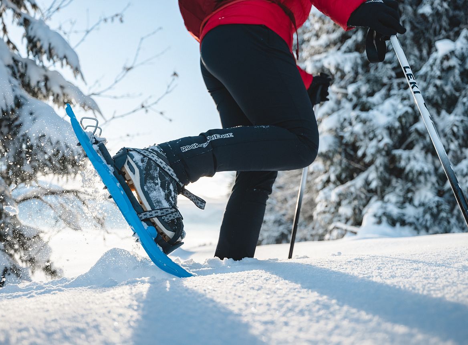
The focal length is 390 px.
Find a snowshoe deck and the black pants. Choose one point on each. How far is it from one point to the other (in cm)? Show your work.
Snowshoe deck: pixel (126, 199), depth ≈ 100.4 cm
Black pants: pixel (248, 127), depth ≈ 109.8 cm
Gap in the image plane ≈ 37.1 cm
Depth gap = 109.8 - 100.4 = 9.4 cm
Straight-line distance = √(gap in the image plane² + depth gap²) = √(37.1² + 9.4²) = 38.3 cm
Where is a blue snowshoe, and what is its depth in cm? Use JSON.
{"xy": [147, 189], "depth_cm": 100.2}
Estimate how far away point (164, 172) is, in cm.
101.9
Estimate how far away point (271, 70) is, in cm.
115.3
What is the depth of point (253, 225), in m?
1.383
